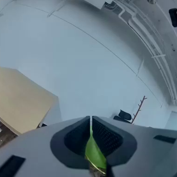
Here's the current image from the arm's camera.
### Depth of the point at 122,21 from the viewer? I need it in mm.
1298

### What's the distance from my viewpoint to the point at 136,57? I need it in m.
1.508

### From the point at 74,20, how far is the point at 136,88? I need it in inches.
86.4

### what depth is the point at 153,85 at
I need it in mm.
1795

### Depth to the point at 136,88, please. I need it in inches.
63.1

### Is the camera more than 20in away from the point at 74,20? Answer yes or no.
yes

